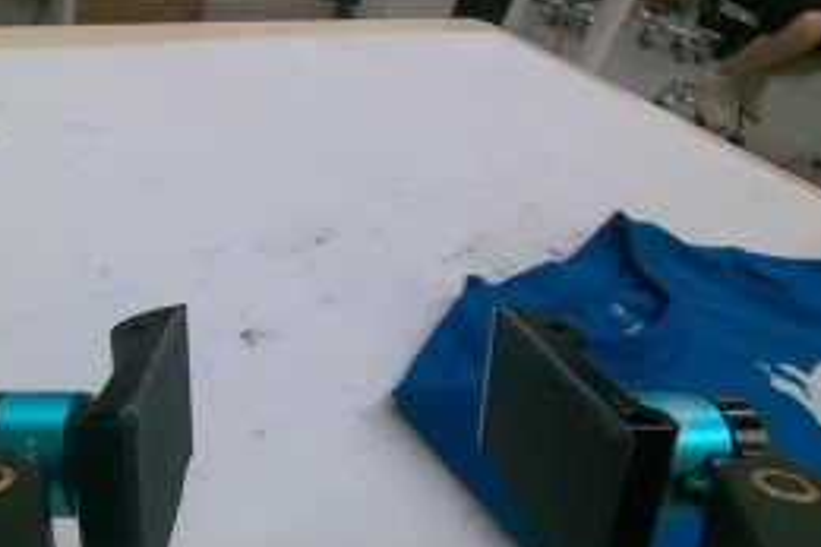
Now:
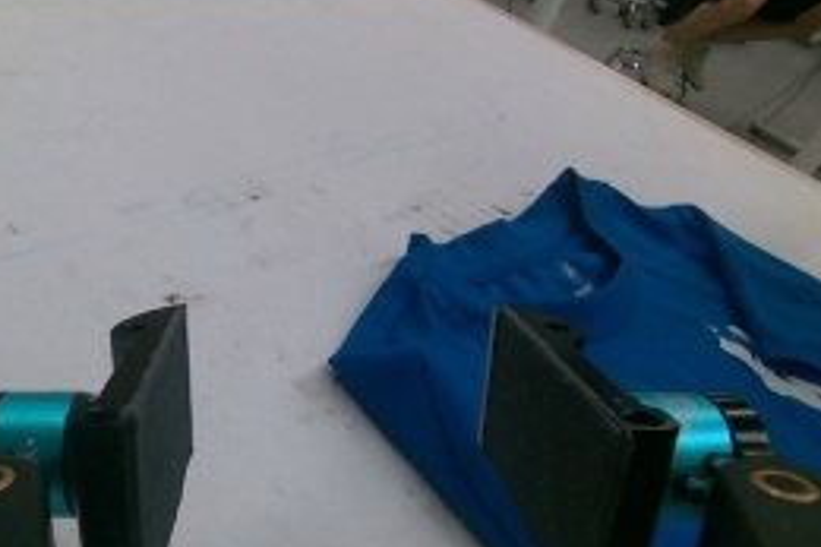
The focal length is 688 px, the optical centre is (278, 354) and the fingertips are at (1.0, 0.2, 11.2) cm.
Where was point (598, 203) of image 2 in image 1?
[647, 244]
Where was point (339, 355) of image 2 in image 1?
[401, 387]
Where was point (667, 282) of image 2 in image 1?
[717, 321]
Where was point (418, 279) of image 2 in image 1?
[473, 317]
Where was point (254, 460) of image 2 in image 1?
[323, 482]
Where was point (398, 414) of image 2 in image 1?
[456, 443]
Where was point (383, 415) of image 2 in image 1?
[441, 444]
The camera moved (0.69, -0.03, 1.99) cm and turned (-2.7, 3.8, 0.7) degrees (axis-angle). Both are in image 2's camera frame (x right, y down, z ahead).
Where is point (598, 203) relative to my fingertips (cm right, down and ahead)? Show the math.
In image 1: (647, 244)
Lens distortion: small
With the camera's turn undone = (647, 244) rotated by (2.7, -3.8, -0.7) degrees = (592, 210)
Shift in y = 210 - 203 = 7 px, too small to triangulate
Depth by eye ≈ 32.3 cm
Right of the camera = (x - centre x) × depth / focal length = (598 - 278) × 32.3 / 688 = 15.0 cm
Down from the camera = (y - centre y) × depth / focal length = (203 - 354) × 32.3 / 688 = -7.1 cm
From the fingertips = (right, down, depth) - fingertips = (15.0, -7.1, 32.3) - (1.0, 0.2, 11.2) = (14.0, -7.3, 21.1) cm
Would the fingertips close on that exact spot? no
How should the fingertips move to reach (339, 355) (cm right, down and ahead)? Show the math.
In image 1: (401, 387)
Lens distortion: small, but the point shifts too little to triangulate reliably
Depth by eye ≈ 20.6 cm
Right of the camera = (x - centre x) × depth / focal length = (339 - 278) × 20.6 / 688 = 1.8 cm
Down from the camera = (y - centre y) × depth / focal length = (355 - 354) × 20.6 / 688 = 0.0 cm
From the fingertips = (right, down, depth) - fingertips = (1.8, 0.0, 20.6) - (1.0, 0.2, 11.2) = (0.8, -0.2, 9.4) cm
Would the fingertips close on that exact spot? no
